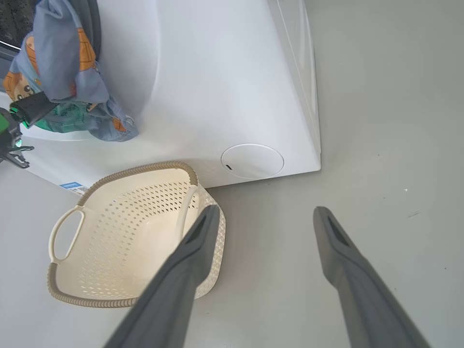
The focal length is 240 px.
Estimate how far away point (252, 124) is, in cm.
31.7
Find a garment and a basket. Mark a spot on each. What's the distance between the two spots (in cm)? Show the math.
Garment: pixel (58, 71), depth ~ 22.3 cm
Basket: pixel (139, 207), depth ~ 51.6 cm
Offset across the image ~ 19.1 cm
Depth offset = 51.6 - 22.3 = 29.3 cm
Straight-line distance = sqrt(offset across the image**2 + depth offset**2) = sqrt(19.1**2 + 29.3**2) = 35.0 cm
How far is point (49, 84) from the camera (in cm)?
22.4
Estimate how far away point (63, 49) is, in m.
0.22
